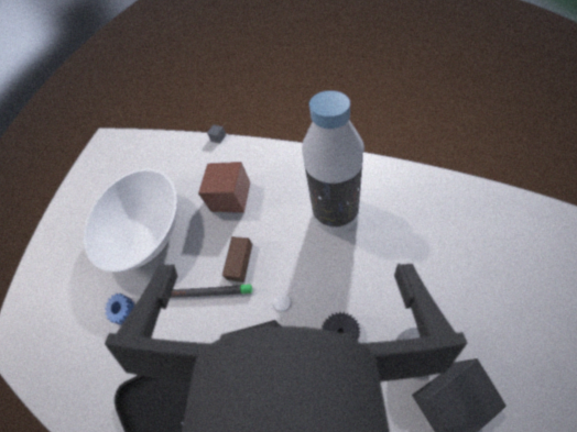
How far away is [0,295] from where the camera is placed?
1446 mm

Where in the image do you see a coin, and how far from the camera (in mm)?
(282,302), 309 mm

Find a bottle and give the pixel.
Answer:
[333, 163]

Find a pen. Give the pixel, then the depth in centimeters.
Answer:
(211, 291), 31.9 centimeters

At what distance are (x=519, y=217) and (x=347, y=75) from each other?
71.24 inches

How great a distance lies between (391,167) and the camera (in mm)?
375

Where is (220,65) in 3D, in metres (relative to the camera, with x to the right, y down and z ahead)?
(-0.525, -1.192, 2.164)

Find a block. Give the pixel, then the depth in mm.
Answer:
(237, 259), 324 mm

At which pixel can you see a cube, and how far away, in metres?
(459, 401), 0.188 metres

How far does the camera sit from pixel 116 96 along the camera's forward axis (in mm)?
2281

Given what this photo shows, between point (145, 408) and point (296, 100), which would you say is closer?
point (145, 408)

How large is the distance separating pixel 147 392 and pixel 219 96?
1.982 meters

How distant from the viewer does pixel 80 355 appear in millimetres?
307

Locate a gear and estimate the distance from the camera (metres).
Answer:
(343, 324), 0.273 metres

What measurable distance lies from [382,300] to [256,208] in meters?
0.185

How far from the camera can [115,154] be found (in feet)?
1.582

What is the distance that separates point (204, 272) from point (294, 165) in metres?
0.179

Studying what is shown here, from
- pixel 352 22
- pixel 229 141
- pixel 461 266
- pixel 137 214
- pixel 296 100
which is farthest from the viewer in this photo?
pixel 352 22

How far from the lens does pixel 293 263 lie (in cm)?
33.2

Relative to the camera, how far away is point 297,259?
1.092 feet

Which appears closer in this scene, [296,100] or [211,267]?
[211,267]

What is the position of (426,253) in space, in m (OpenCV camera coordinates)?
(0.153, 0.040, 0.312)

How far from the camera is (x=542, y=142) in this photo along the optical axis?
138.5 cm
